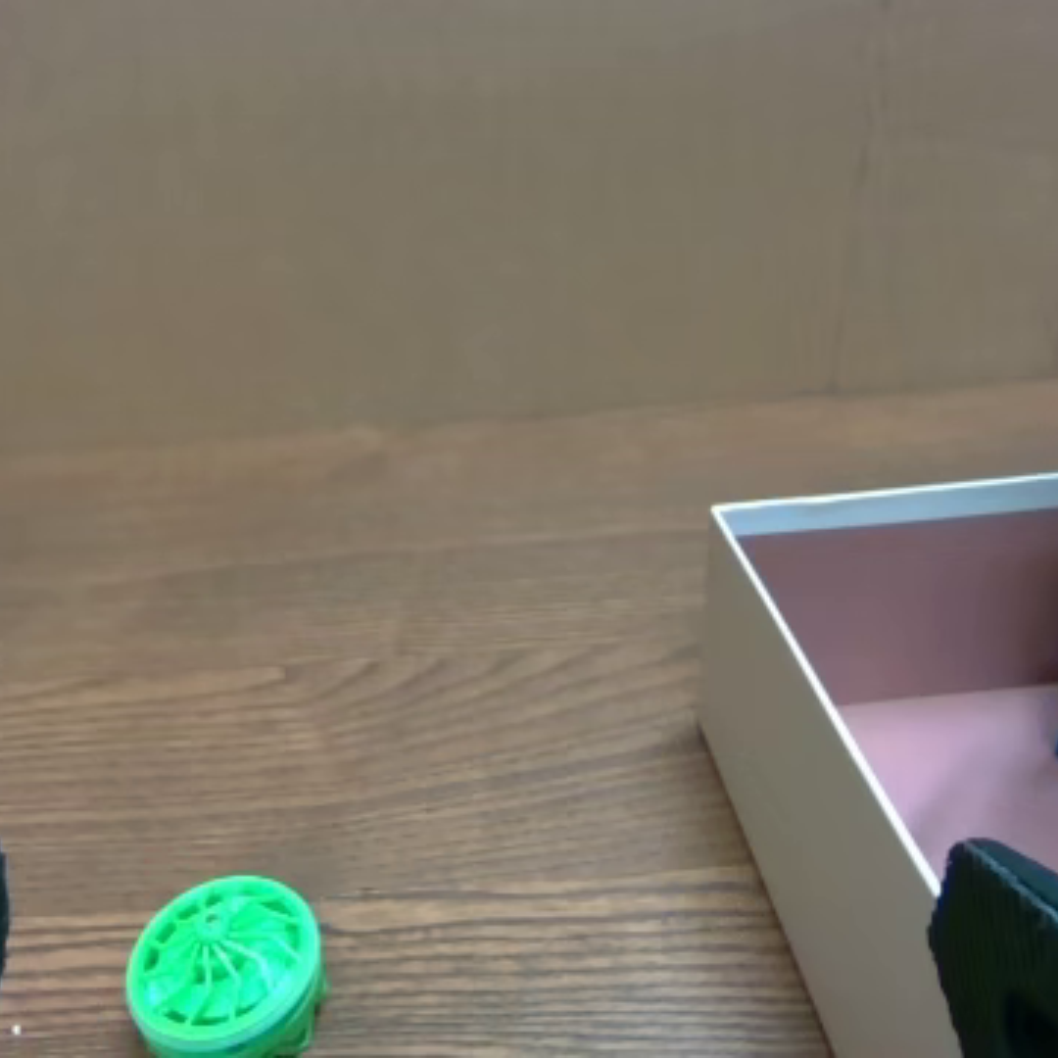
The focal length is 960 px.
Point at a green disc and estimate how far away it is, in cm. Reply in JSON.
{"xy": [227, 950], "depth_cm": 25.1}
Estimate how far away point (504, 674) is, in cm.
38.5
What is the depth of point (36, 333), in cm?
56.6
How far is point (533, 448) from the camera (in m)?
0.563
